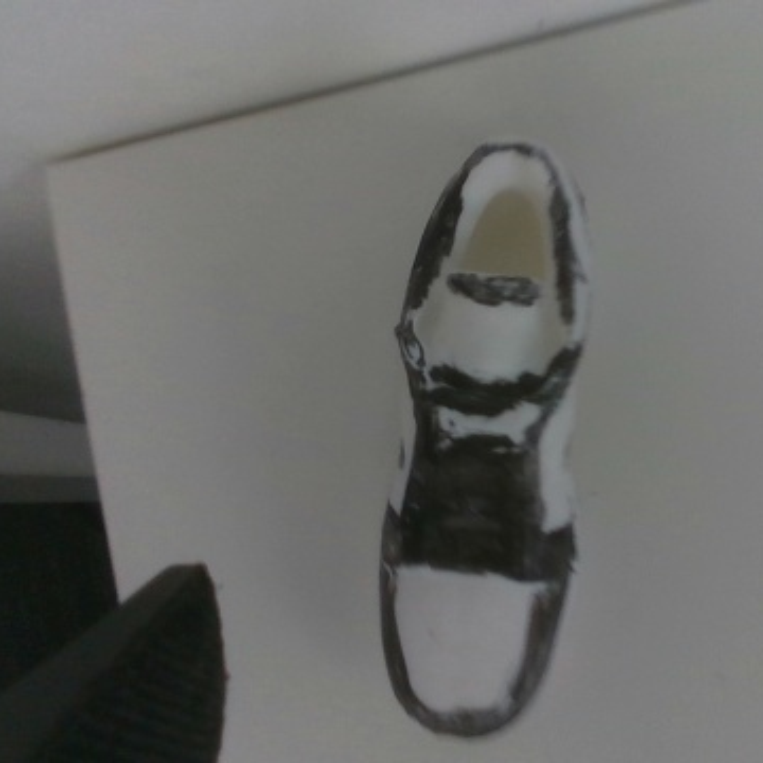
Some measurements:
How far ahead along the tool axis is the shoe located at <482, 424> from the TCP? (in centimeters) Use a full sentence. Along the gripper's pointing direction, the shoe located at <482, 424> lies ahead of the fingertips by 13.0 cm.
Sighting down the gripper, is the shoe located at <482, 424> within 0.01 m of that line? No
